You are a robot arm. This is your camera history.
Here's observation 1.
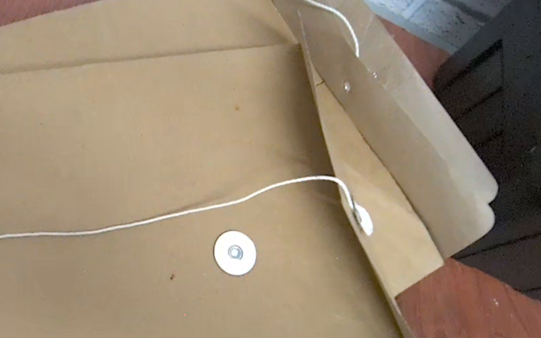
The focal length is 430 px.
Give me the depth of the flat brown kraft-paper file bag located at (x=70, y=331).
The camera is 0.192 m from the flat brown kraft-paper file bag located at (x=70, y=331).
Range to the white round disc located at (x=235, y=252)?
About 0.252 m.
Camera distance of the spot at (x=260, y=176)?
The depth is 0.286 m.
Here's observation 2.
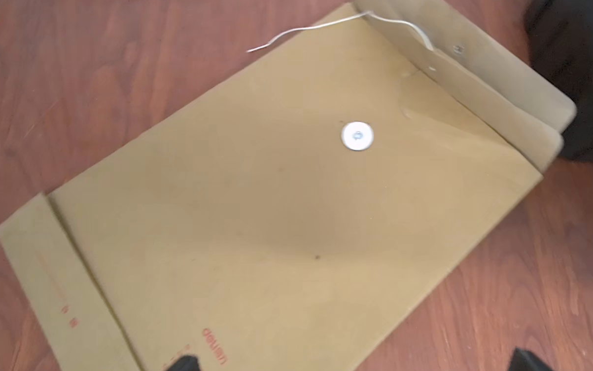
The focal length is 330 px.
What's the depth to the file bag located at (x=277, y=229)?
Roughly 0.267 m from the viewpoint.
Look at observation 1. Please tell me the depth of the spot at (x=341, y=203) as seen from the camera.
That's 0.298 m.
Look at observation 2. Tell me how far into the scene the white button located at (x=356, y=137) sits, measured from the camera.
0.282 m or so.
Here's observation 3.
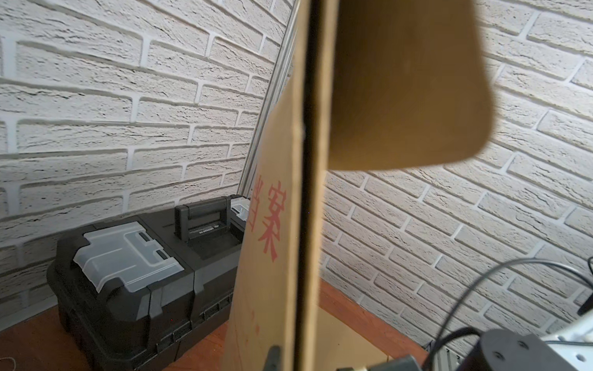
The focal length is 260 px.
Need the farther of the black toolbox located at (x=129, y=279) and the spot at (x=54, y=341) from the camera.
The more distant is the spot at (x=54, y=341).
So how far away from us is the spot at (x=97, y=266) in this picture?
It's roughly 0.327 m from the lens.
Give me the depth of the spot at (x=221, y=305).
I'd say 0.451 m.
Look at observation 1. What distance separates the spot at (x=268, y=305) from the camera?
I'd estimate 0.245 m.
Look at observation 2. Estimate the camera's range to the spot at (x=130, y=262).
Looks like 0.280 m.
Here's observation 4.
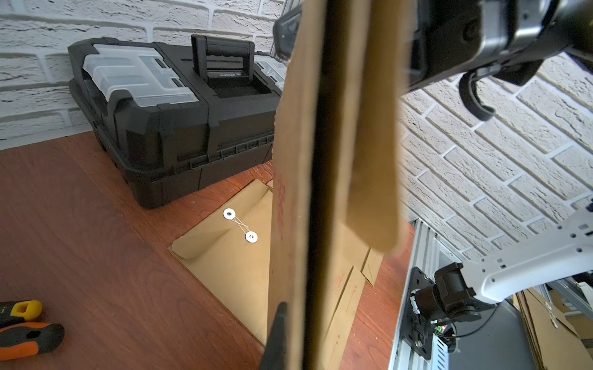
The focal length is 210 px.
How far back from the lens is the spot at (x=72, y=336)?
Maybe 0.248 m.
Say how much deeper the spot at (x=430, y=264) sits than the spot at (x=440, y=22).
Close to 0.499 m.
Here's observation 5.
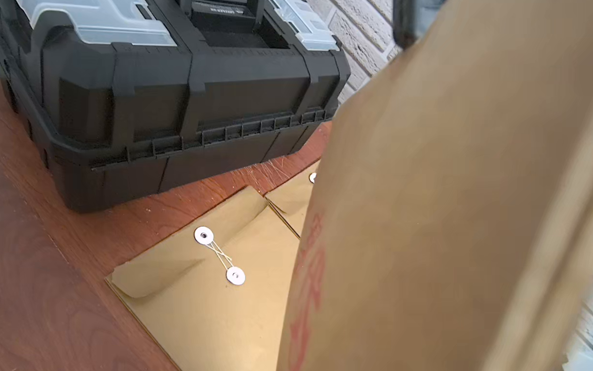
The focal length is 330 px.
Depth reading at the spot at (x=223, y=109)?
Approximately 0.368 m.
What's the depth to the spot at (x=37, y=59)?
Its depth is about 0.264 m.
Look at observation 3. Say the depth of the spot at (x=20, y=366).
Close to 0.346 m.
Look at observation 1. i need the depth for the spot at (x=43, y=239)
It's 0.209 m away.
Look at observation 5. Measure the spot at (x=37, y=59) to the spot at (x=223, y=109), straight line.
Around 0.161 m.
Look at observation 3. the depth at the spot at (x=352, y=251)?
0.806 m, roughly.
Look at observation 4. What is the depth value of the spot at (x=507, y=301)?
About 0.652 m from the camera.
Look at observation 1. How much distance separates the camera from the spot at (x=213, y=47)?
Looks like 0.325 m.
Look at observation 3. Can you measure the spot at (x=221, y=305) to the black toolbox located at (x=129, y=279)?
Best guess: 0.171 m.
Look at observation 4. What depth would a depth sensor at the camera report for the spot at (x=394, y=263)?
The spot at (x=394, y=263) sits about 0.550 m away.
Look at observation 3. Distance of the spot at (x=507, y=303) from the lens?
0.664 m from the camera.
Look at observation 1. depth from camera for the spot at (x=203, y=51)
That's 0.313 m.
